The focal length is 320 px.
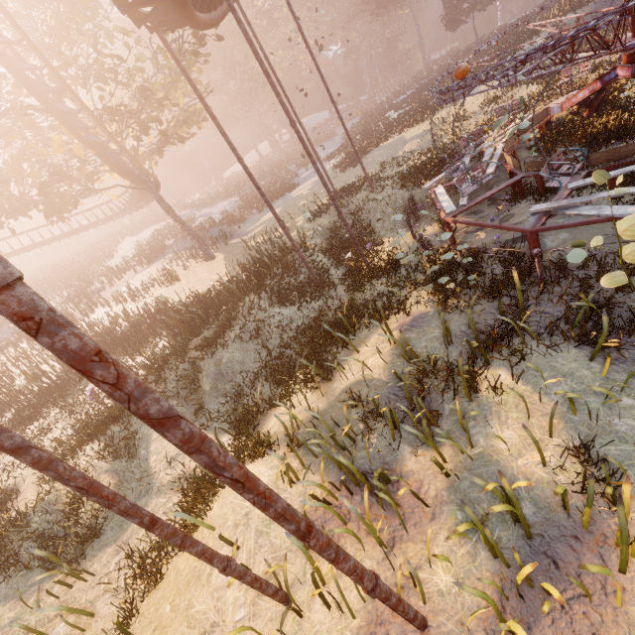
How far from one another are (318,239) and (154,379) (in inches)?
405

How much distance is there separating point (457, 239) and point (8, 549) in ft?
52.7

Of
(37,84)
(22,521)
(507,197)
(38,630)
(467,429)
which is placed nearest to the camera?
(467,429)

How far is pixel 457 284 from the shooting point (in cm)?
914

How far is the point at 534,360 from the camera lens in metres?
6.10

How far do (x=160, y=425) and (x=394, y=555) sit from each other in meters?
4.61

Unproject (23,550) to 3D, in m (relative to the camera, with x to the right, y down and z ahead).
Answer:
(-7.57, 5.99, 8.17)

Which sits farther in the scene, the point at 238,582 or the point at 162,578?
the point at 162,578

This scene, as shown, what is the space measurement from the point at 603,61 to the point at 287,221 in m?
18.4

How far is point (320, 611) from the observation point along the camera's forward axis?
4.64m

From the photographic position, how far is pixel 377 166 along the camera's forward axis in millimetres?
22344

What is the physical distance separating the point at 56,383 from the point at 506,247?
19.3 m

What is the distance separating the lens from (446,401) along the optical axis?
6.51 m

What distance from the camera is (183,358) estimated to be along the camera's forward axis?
1186cm

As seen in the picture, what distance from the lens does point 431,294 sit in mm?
9508

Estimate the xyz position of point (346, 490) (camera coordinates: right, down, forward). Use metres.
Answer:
(0.56, 3.29, 6.03)

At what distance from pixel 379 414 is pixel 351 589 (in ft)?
10.0

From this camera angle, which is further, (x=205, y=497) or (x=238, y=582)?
(x=205, y=497)

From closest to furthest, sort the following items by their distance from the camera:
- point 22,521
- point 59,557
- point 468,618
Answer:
point 468,618 → point 59,557 → point 22,521

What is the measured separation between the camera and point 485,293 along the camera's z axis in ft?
27.7

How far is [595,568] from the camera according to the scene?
3113mm

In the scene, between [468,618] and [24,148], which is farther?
[24,148]

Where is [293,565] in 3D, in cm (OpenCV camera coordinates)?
(-41, 420, 538)
